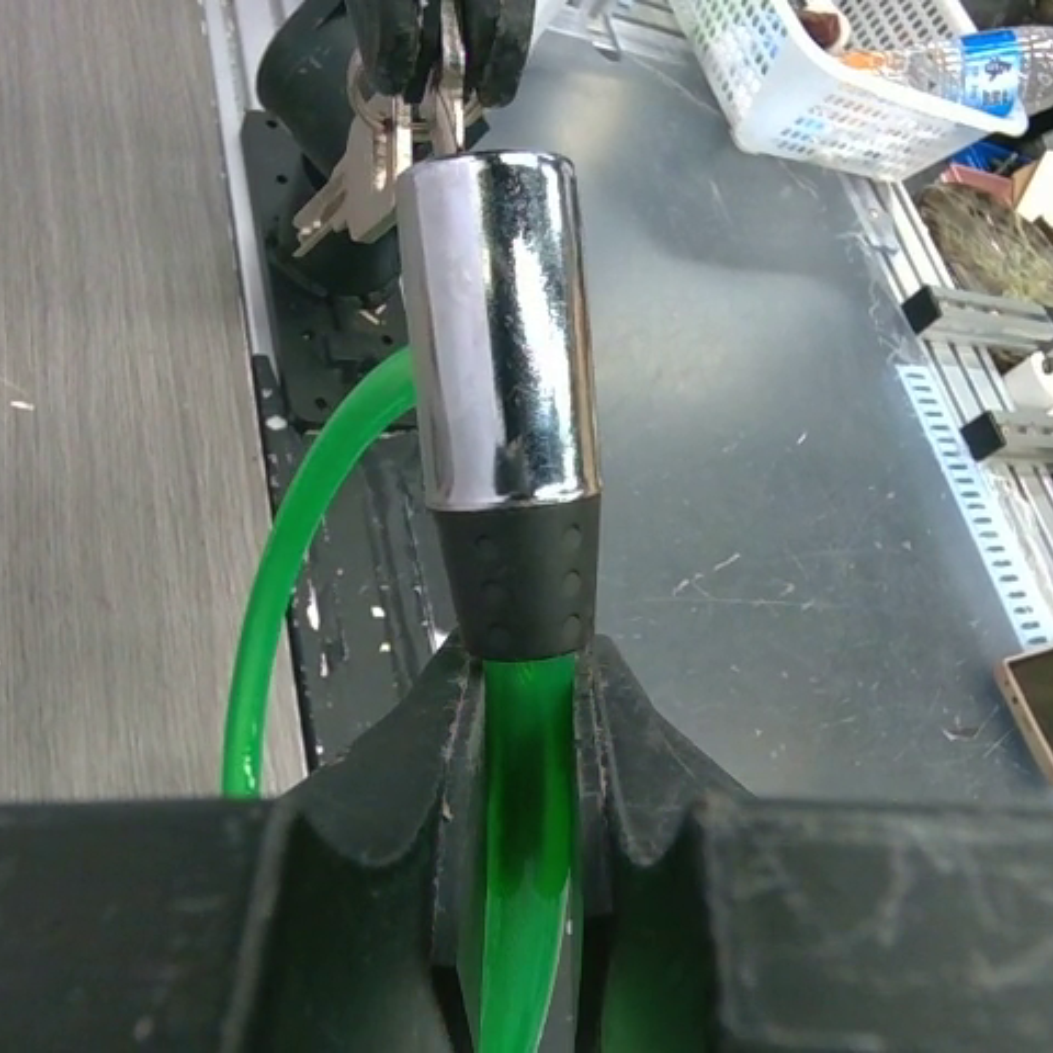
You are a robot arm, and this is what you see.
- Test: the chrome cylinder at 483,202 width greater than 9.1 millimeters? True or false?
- True.
